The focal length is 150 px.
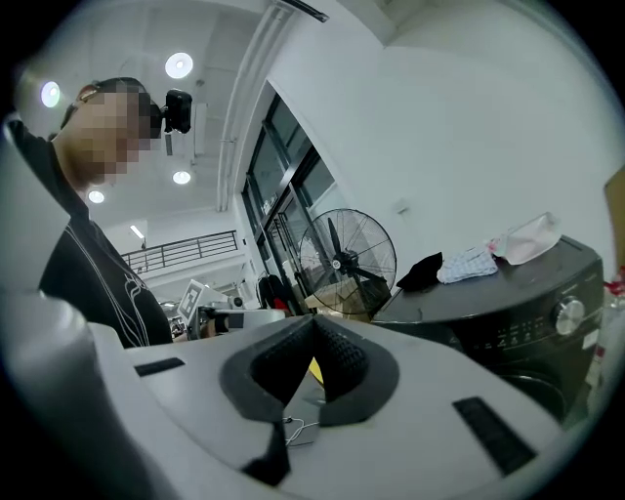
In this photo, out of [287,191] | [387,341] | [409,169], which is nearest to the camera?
[387,341]

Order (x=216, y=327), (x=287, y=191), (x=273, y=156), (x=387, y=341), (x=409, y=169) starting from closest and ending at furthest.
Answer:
(x=387, y=341) < (x=216, y=327) < (x=409, y=169) < (x=287, y=191) < (x=273, y=156)

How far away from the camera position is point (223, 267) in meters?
4.662

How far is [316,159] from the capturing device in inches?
80.61

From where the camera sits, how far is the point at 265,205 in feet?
10.793

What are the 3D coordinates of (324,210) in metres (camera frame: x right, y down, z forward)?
(0.154, -0.488, 2.079)

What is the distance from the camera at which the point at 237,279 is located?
496.4cm

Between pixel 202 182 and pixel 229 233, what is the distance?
2.097 meters

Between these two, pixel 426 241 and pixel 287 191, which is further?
pixel 287 191

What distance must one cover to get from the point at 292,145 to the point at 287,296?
10.641ft

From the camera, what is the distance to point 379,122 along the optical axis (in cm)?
87.5

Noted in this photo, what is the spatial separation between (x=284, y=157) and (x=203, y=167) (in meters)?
3.211

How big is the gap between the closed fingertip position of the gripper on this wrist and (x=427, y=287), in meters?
0.530

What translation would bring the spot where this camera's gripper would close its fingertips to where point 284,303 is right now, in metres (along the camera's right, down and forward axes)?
(-0.660, 1.288, 3.082)

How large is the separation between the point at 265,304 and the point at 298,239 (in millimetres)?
1758

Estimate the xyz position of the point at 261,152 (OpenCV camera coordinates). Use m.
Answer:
(-1.403, -2.440, 3.436)

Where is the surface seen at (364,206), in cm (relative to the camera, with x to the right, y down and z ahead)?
(42.5, -31.7, 117.7)

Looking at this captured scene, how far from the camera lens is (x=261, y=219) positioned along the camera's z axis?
12.869 ft

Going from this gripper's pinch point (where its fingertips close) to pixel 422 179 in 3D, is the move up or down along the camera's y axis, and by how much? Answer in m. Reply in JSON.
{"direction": "up", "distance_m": 0.476}

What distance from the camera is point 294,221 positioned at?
279.8 centimetres

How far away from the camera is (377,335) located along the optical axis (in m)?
0.070

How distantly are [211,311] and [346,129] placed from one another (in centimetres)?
152.4

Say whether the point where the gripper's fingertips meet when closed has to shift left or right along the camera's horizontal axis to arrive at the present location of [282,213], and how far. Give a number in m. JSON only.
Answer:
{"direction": "left", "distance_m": 0.653}

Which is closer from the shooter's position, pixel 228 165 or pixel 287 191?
pixel 287 191

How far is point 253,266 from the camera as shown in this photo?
434.8 cm

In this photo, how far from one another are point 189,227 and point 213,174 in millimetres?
2121
